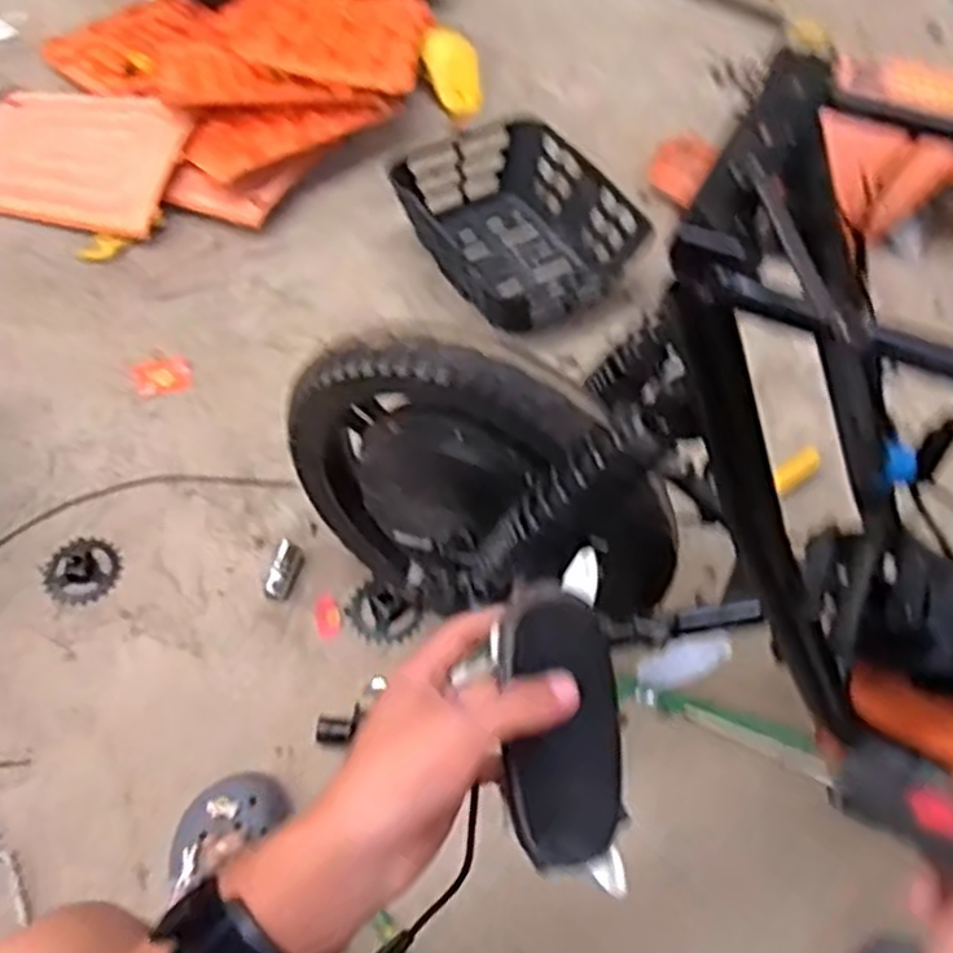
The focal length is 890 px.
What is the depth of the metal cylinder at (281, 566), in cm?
103.3
